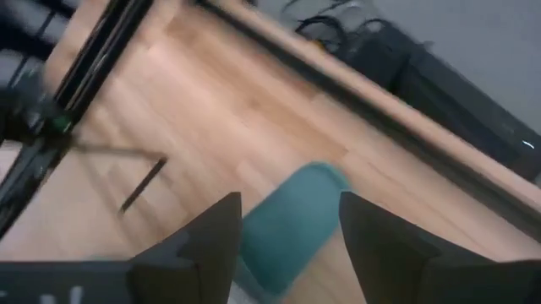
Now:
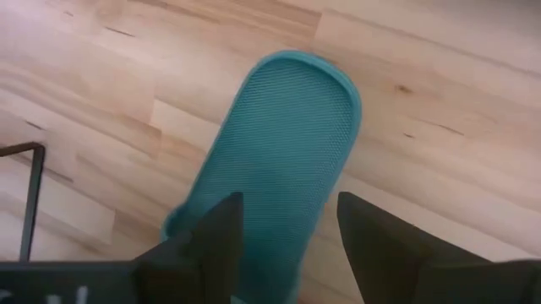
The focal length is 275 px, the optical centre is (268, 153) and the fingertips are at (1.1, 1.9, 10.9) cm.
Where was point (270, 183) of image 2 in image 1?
[292, 227]
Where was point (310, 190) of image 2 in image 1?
[313, 238]
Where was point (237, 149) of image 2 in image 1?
[281, 202]
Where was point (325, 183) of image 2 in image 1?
[321, 238]
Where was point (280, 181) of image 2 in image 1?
[298, 228]
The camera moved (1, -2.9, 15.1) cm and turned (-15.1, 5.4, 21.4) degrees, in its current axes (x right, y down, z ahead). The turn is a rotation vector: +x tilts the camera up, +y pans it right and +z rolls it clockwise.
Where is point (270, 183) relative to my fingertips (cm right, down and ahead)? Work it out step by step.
In image 1: (292, 227)
Lens distortion: small
Corrected for the turn = (292, 227) rotated by (15.1, -5.4, -21.4) degrees = (277, 146)
Disparity in y = 146 - 183 = -37 px
Pixels from centre = 146 - 153 = -7 px
Depth = (focal length * move down - pixels from centre * move ahead) / disparity = (275 * (-2.9) - (-7) * 15.1) / (-37) = (-797.5 - (-105.7)) / (-37) = -691.8 / (-37) = 18.7 cm
Right of the camera = (x - centre x) * depth / focal length = (270 - 268) * 18.7 / 275 = 0.1 cm
Down from the camera = (y - centre y) * depth / focal length = (183 - 153) * 18.7 / 275 = 2.0 cm
Offset = (right, down, depth) - fingertips = (0.1, 2.0, 18.7) - (1.1, 1.9, 10.9) = (-1.0, 0.1, 7.8) cm
Between the fingers? no
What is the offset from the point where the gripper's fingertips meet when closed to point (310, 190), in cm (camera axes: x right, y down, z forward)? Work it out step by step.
In image 1: (313, 238)
Lens distortion: small
Corrected for the turn = (313, 238) rotated by (15.1, -5.4, -21.4) degrees = (299, 148)
Disparity in y = 148 - 190 = -42 px
Pixels from centre = 148 - 153 = -5 px
Depth = (focal length * move down - pixels from centre * move ahead) / disparity = (275 * (-2.9) - (-5) * 15.1) / (-42) = (-797.5 - (-75.5)) / (-42) = -722 / (-42) = 17.2 cm
Right of the camera = (x - centre x) * depth / focal length = (310 - 268) * 17.2 / 275 = 2.6 cm
Down from the camera = (y - centre y) * depth / focal length = (190 - 153) * 17.2 / 275 = 2.3 cm
Offset = (right, down, depth) - fingertips = (2.6, 2.3, 17.2) - (1.1, 1.9, 10.9) = (1.5, 0.4, 6.3) cm
Between the fingers? no
